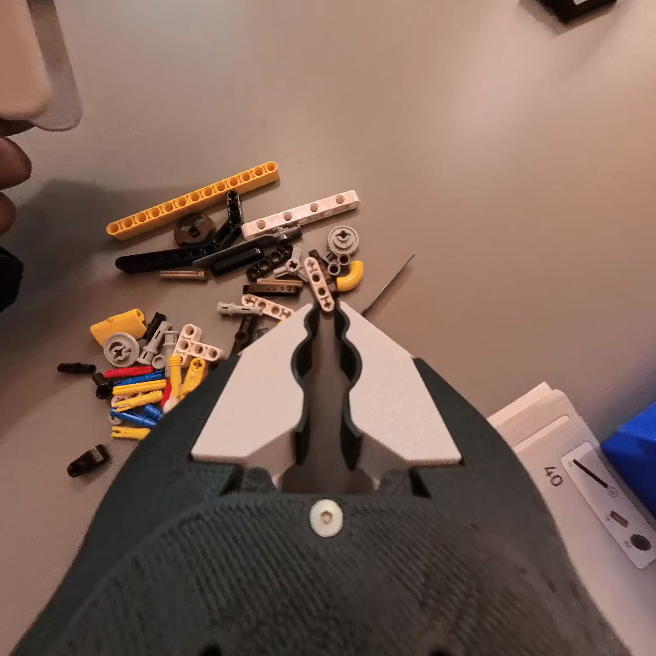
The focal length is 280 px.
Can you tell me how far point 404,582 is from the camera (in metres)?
0.043

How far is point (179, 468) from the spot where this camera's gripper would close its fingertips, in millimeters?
107

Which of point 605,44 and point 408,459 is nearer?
point 408,459

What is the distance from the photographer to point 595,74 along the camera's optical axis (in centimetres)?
19.0

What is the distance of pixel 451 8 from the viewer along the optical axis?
0.199m

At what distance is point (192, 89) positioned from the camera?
0.599 feet

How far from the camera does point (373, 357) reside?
0.309 ft

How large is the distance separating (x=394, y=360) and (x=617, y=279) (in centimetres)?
17.1

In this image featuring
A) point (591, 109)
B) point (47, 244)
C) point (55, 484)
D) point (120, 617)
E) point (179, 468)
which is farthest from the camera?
point (591, 109)

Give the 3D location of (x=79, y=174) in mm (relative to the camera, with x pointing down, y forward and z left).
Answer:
(-95, 170, 153)

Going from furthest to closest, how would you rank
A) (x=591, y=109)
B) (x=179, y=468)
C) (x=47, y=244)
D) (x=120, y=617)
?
1. (x=591, y=109)
2. (x=47, y=244)
3. (x=179, y=468)
4. (x=120, y=617)

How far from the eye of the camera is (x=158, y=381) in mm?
144

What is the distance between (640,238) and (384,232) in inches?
6.18

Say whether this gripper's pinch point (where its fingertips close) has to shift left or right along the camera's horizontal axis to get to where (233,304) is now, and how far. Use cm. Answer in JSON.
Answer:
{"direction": "left", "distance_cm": 5.2}

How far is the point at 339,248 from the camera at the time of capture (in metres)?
0.160

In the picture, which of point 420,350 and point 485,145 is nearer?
point 420,350

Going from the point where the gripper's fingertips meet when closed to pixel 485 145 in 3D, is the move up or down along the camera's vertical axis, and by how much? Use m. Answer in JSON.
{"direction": "up", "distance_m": 0.105}

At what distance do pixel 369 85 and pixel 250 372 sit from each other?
0.210m

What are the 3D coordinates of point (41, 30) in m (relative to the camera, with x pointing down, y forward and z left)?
(-0.116, 0.107, 0.111)

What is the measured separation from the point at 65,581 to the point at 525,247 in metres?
0.223

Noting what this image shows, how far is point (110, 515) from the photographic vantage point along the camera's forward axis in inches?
2.11

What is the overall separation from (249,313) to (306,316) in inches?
1.85

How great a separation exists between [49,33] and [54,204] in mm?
89

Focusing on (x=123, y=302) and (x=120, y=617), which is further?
(x=123, y=302)

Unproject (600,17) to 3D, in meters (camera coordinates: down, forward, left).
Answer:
(-0.225, 0.199, -0.197)

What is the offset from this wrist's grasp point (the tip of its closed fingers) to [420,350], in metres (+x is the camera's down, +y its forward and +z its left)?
(0.027, 0.002, -0.052)

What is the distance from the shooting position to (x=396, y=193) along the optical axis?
172mm
